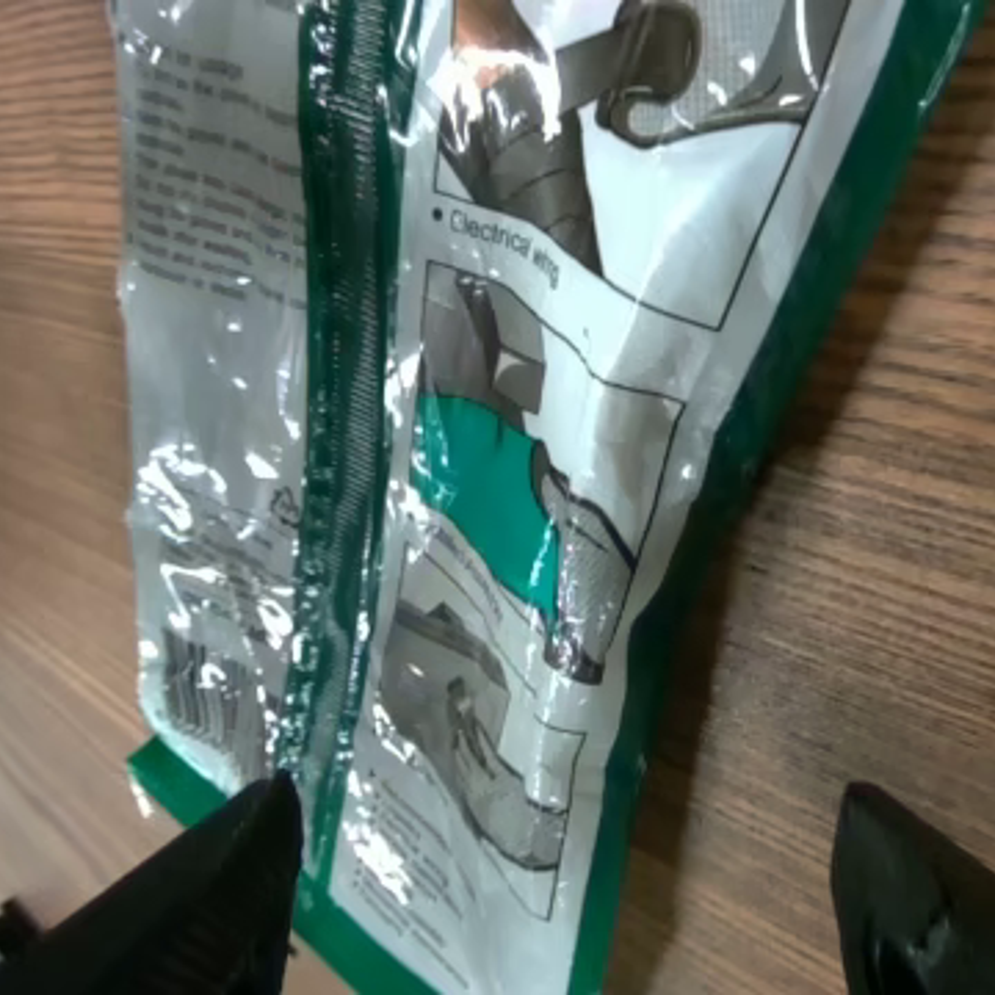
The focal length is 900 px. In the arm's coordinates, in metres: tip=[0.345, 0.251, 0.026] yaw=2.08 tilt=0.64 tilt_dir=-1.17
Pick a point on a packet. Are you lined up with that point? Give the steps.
Packet: pixel (460, 385)
Going straight down, the gripper lands at: (730, 669)
Gap right in the picture ≈ -0.037 m
Gap up in the picture ≈ 0.037 m
Picture right, in the arm's axes = (cos(yaw), sin(yaw)) = (cos(2.08), sin(2.08)) = (-0.487, 0.873)
Picture up, in the arm's axes = (-sin(yaw), cos(yaw)) = (-0.873, -0.487)
Move = gap right × picture right + gap up × picture up = -0.037 × (-0.487, 0.873) + 0.037 × (-0.873, -0.487) = (-0.014, -0.050) m
Goal = tip + move = (0.345, 0.251) + (-0.014, -0.050) = (0.331, 0.201) m
Distance to move = √((-0.014)² + (-0.050)²) = 0.052 m
Lined up (within 0.02 m)? 0.052 ≥ 0.02, so no
